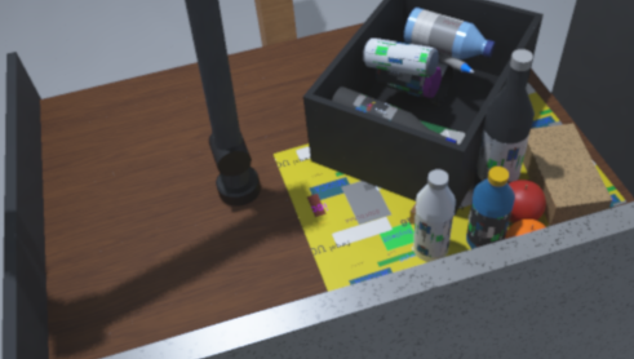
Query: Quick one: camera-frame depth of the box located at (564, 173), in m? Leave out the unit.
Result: 1.151
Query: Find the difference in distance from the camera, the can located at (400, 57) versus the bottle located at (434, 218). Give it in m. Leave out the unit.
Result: 0.184
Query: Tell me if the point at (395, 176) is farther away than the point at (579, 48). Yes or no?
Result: No
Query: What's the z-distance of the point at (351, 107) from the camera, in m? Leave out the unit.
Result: 1.133
